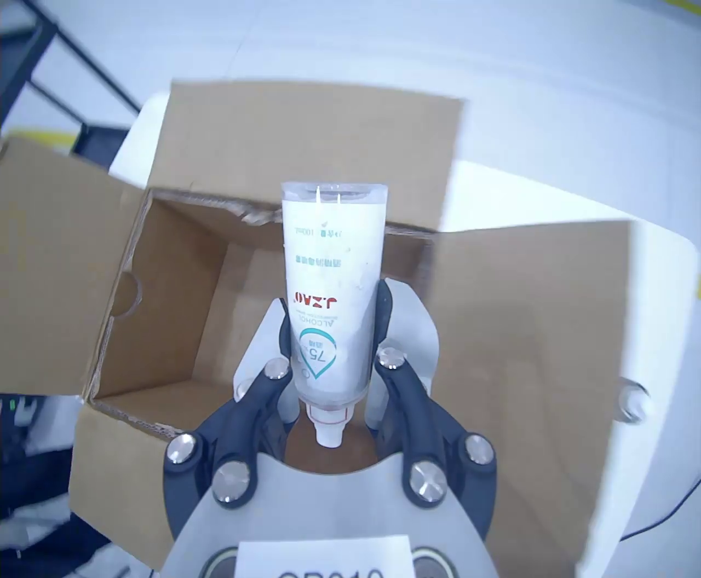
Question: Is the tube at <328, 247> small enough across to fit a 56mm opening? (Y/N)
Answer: Y

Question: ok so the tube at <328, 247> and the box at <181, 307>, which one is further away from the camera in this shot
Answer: The box, it's more distant.

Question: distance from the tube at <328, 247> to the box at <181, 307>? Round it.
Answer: Roughly 0.34m.

